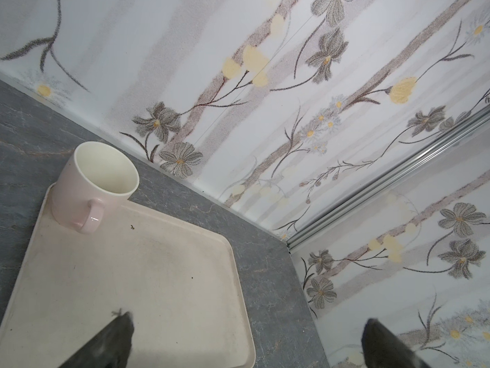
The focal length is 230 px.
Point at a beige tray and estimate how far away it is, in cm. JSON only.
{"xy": [159, 270], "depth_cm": 38.7}
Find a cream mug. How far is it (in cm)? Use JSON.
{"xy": [81, 196], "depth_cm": 27.2}
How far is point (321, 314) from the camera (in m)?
0.800
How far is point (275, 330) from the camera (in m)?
0.549
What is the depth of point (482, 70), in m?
0.658
